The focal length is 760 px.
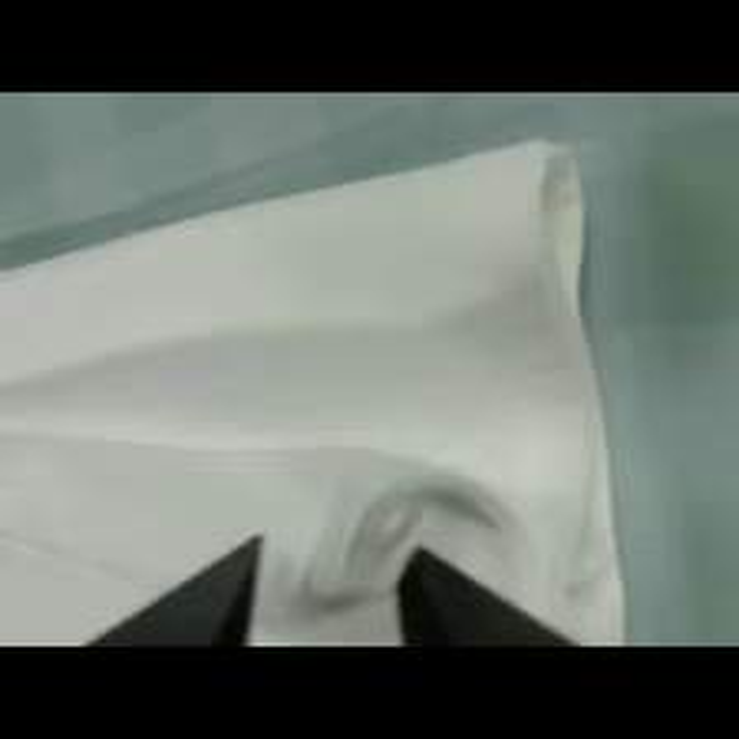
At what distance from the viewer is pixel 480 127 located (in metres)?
0.175

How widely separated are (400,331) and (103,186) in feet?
0.411

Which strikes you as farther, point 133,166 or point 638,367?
point 133,166

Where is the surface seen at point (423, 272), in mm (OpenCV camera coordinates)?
(24, -32, 177)

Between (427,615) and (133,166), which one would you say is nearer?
(427,615)

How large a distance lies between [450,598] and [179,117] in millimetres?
157

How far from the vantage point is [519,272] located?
0.168 meters

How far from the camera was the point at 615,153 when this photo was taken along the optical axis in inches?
6.29

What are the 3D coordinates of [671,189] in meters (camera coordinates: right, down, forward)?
(0.072, -0.045, 0.156)

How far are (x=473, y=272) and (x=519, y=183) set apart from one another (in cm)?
2.1

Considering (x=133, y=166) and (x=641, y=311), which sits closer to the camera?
(x=641, y=311)

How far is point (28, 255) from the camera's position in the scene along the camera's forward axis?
0.937ft

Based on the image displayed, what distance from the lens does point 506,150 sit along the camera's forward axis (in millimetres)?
172

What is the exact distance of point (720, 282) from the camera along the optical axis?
15.6cm

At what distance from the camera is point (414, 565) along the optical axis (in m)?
0.175

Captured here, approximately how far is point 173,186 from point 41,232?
70mm

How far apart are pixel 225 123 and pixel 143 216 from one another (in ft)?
0.162

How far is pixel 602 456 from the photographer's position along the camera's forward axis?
0.174m

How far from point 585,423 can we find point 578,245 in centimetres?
4.0

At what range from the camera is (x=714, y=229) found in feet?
0.504

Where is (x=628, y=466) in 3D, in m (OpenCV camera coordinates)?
(0.072, 0.013, 0.176)
